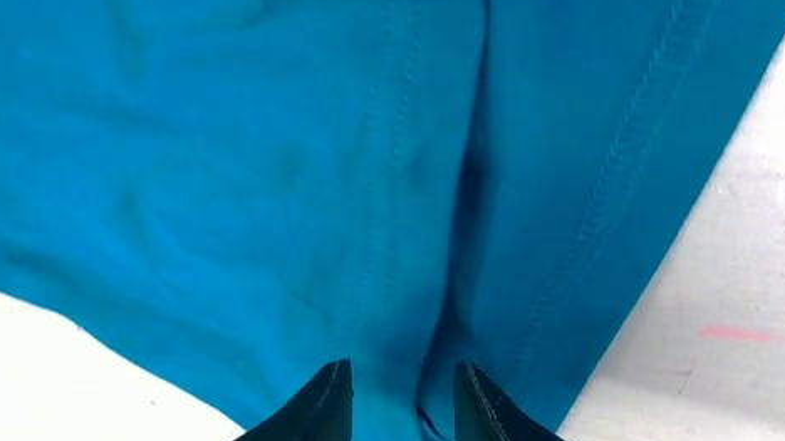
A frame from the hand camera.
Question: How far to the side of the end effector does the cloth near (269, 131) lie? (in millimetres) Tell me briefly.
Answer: Should be 30 millimeters left.

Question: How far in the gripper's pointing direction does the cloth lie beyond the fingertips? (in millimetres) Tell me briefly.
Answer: It's 44 millimeters.

